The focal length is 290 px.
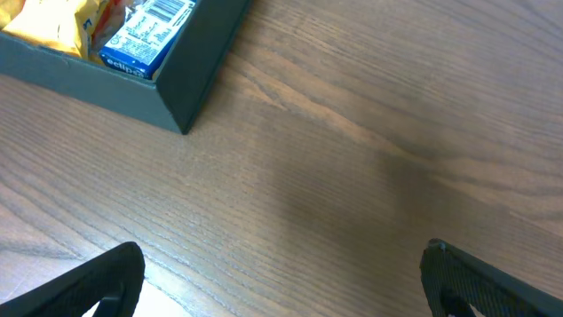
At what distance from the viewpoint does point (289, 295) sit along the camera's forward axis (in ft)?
0.703

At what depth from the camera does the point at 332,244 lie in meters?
0.228

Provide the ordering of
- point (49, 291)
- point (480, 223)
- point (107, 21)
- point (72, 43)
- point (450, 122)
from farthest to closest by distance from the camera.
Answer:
point (450, 122) → point (480, 223) → point (107, 21) → point (72, 43) → point (49, 291)

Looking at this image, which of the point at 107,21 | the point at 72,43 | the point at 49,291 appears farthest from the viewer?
the point at 107,21

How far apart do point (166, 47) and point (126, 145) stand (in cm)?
9.0

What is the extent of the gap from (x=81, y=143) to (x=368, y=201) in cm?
24.1

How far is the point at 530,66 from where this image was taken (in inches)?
12.04

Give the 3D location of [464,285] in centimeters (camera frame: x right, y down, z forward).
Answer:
(4.7, 3.3, 7.4)

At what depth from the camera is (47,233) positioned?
0.689 ft

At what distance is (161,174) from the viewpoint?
0.231 m

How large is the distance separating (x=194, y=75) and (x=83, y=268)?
0.583 feet

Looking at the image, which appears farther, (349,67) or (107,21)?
(349,67)

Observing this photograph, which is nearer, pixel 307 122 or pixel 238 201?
pixel 238 201

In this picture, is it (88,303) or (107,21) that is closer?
(88,303)

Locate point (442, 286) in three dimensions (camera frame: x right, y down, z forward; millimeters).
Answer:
(47, 37, 83)

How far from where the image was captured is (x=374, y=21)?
0.994 ft

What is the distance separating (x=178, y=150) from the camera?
9.41 inches

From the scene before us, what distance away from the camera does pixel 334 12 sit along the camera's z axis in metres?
0.302

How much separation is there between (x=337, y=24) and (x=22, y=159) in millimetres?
306

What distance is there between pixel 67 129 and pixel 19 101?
5.0 cm

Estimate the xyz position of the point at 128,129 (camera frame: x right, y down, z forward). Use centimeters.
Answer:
(-12.9, -2.5, 24.0)

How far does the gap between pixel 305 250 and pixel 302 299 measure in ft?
0.114

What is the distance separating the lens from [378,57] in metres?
0.289
